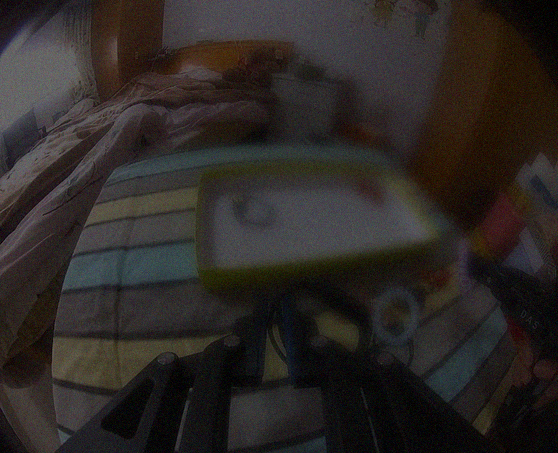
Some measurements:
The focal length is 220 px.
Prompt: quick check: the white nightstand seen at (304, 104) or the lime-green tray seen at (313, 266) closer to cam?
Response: the lime-green tray

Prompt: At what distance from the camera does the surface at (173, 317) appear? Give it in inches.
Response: approximately 6.3 in

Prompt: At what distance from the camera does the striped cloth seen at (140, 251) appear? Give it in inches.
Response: approximately 7.8 in

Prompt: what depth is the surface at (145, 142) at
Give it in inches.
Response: approximately 22.6 in

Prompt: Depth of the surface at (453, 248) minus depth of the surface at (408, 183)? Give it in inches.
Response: approximately -4.1 in

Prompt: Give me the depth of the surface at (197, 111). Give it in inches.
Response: approximately 28.2 in

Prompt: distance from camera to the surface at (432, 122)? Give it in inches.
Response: approximately 36.2 in

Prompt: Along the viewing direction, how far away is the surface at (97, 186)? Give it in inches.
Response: approximately 15.4 in

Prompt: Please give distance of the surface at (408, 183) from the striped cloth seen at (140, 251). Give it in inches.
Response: approximately 18.2 in

